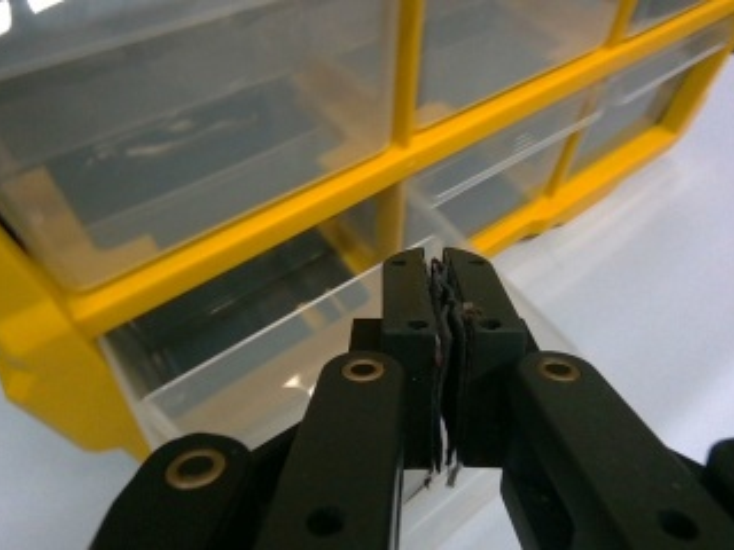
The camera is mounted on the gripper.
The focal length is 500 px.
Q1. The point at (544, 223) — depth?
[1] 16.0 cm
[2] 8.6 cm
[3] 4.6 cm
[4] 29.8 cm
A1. 4

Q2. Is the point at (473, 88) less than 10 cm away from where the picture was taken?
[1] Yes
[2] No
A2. 2

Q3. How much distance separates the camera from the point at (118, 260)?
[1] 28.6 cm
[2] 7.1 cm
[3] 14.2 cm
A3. 3

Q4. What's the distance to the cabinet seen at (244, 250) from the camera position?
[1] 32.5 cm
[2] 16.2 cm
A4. 2

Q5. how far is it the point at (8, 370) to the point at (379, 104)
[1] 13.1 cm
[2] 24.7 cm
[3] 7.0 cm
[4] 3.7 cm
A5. 1

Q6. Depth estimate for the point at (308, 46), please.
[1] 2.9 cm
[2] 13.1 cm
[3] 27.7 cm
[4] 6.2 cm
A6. 2

